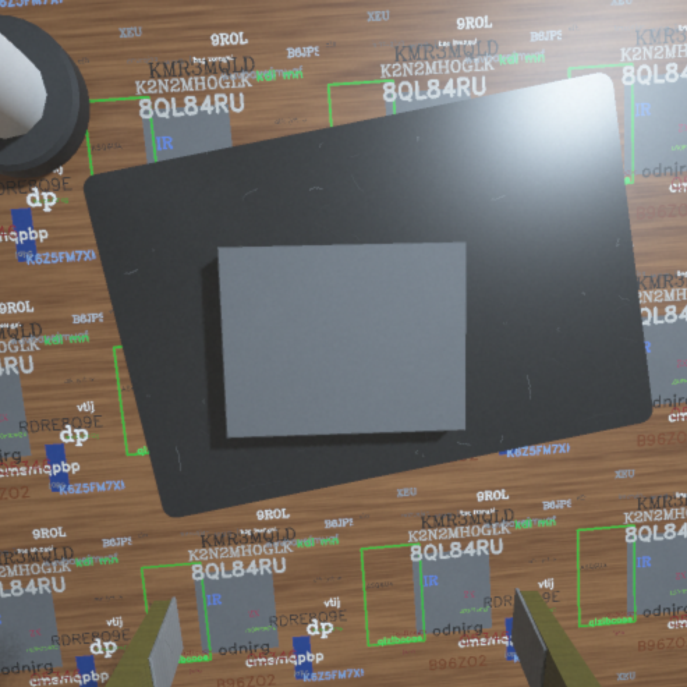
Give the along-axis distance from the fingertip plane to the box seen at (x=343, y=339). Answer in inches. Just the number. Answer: 9.5
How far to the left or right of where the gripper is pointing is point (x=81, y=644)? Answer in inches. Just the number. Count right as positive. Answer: -7.2
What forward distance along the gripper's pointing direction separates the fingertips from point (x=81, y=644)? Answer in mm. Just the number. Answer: 215
